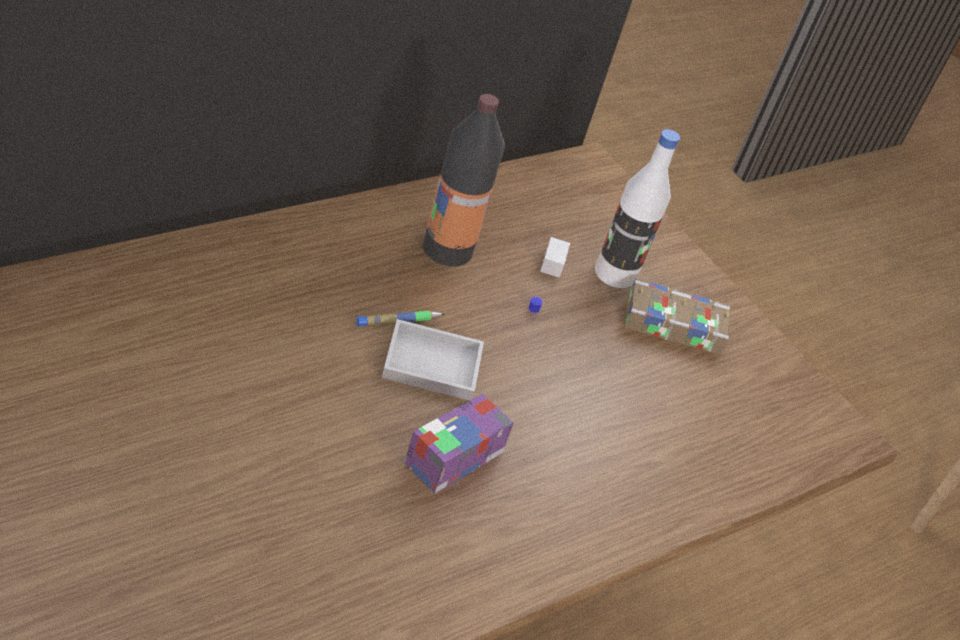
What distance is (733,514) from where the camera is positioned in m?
1.965

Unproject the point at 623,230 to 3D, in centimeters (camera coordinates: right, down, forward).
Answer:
(24.0, -15.0, 221.0)

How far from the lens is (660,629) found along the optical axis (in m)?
2.532

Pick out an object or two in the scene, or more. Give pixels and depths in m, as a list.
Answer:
- box [458, 442]: 1.849 m

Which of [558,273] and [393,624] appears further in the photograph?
[558,273]

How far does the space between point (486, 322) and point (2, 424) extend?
762 mm

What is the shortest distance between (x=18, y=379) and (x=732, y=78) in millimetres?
2810

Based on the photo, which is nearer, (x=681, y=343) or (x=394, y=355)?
(x=394, y=355)

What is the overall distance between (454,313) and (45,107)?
27.50 inches

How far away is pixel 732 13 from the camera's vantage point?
4.424m

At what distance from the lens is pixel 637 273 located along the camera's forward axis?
2.280m

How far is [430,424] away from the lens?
6.107ft

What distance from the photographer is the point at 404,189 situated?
234.8cm

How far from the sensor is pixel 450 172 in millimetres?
2110

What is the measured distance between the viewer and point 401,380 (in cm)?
200.1

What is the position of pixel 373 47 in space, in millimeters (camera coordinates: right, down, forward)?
(-174, -446, 2161)

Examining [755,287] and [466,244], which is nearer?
[466,244]

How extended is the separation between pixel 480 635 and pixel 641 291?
0.739m
